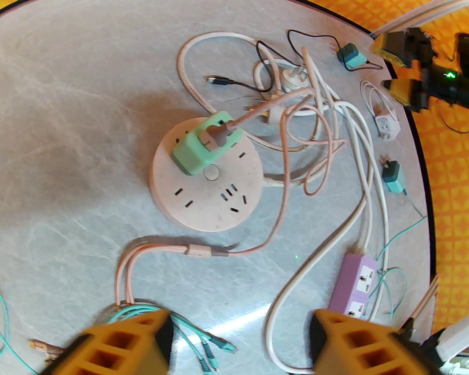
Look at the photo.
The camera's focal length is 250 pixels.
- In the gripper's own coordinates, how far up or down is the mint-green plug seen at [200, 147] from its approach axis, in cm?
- 3.8cm up in the wrist view.
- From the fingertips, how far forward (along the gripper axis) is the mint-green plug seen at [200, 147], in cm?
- Close to 9.8cm.
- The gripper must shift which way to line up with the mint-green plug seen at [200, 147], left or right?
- I'd say left.
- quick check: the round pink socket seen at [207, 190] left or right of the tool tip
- Pretty sure it's left.
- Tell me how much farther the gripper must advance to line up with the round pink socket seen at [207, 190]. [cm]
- 12.2cm ahead.
